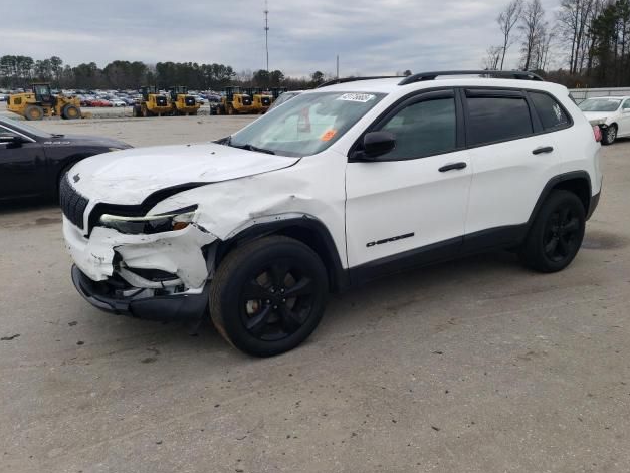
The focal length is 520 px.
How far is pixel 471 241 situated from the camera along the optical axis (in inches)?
168

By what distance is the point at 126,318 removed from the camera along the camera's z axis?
4.02 metres

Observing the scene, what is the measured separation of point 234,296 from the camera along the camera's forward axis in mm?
3147

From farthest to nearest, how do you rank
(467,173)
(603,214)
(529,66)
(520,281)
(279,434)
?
(529,66) → (603,214) → (520,281) → (467,173) → (279,434)

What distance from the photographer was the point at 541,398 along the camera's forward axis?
2975 mm

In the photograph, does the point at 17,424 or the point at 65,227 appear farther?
the point at 65,227

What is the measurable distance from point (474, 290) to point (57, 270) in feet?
13.2

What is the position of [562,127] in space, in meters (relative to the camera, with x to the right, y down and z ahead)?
(2.28, -1.01, 4.81)

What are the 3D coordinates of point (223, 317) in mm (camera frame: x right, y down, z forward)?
(-553, 492, 3153)

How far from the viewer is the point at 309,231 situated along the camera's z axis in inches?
138

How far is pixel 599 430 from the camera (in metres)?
2.69

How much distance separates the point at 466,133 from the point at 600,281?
1.99 metres

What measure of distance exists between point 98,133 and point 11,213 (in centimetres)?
1753

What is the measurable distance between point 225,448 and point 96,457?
0.62 m

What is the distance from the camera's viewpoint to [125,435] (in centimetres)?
270

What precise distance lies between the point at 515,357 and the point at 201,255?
214 cm

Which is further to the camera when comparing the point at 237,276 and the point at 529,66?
the point at 529,66

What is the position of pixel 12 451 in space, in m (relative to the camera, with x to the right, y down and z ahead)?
(-1.49, 1.06, 2.58)

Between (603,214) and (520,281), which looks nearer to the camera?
(520,281)

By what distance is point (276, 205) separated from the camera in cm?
323

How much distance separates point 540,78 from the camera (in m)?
4.95

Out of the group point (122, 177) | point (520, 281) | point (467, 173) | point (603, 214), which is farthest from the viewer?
point (603, 214)

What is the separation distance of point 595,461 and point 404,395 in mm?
992
